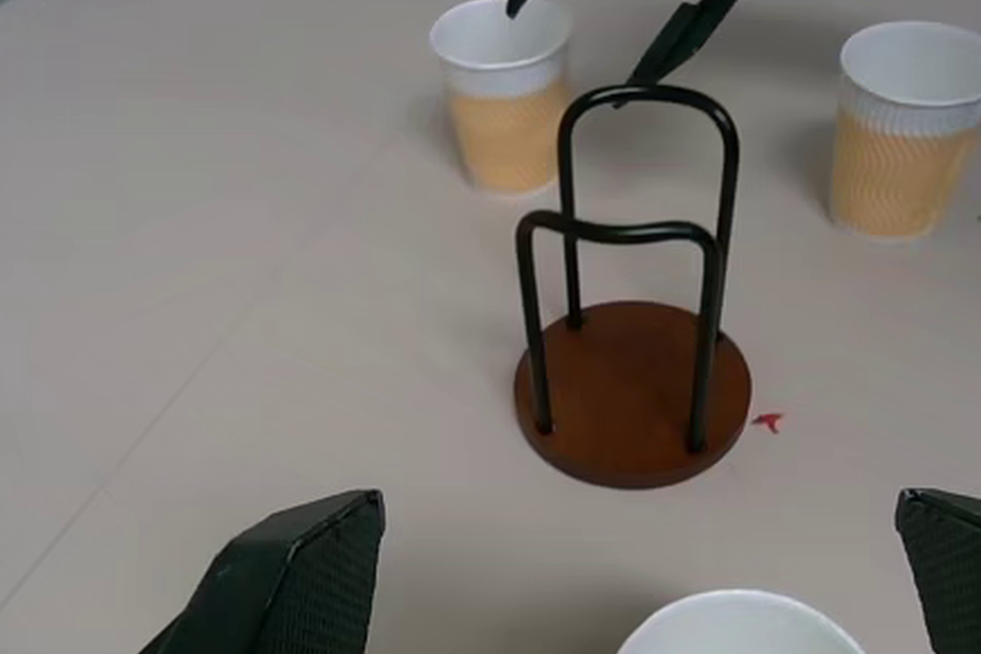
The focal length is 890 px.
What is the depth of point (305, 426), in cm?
39.3
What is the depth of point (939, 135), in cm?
38.3
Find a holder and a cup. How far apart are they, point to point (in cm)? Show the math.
Holder: pixel (623, 354), depth ≈ 39.4 cm
Cup: pixel (921, 81), depth ≈ 41.3 cm
Offset in the image plane ≈ 19.4 cm
Depth offset = 41.3 − 39.4 = 1.9 cm
Distance = √(offset in the image plane² + depth offset²) = √(19.4² + 1.9²) = 19.5 cm
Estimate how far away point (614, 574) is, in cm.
33.7
